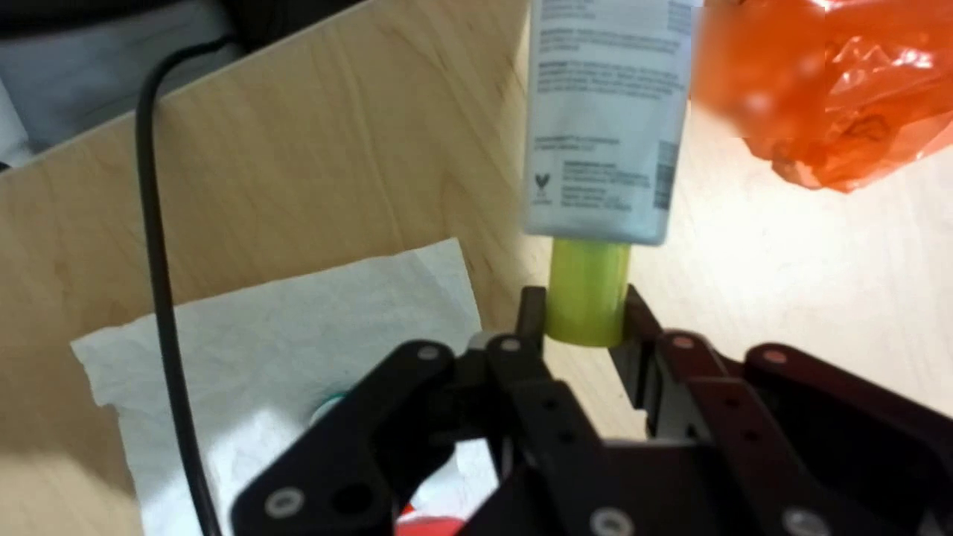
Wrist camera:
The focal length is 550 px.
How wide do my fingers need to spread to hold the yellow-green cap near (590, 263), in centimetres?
2.2 centimetres

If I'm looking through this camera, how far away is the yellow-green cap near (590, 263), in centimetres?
15.0 centimetres

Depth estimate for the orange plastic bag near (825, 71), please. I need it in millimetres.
204 millimetres

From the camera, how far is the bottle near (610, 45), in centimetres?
14.1 centimetres

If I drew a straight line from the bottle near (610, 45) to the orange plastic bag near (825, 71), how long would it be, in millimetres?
115 millimetres

